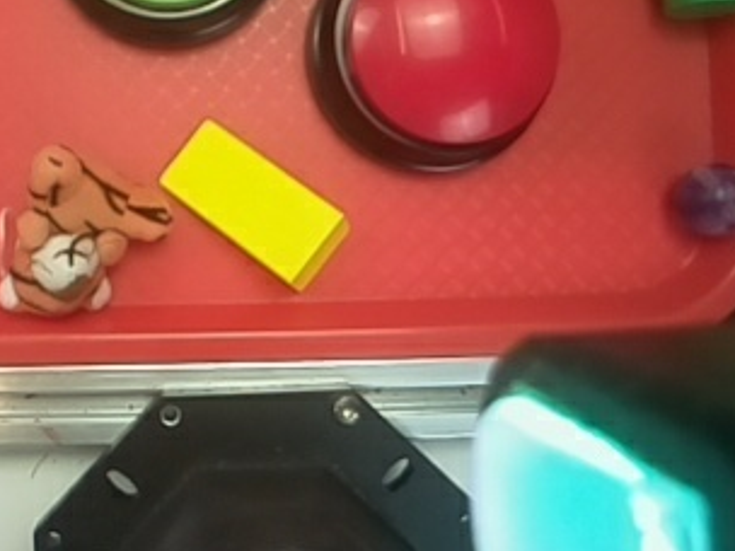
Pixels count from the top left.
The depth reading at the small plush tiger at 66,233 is 24 centimetres.
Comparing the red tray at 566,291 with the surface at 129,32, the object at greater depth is the red tray at 566,291.
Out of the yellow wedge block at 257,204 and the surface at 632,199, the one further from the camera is the surface at 632,199.
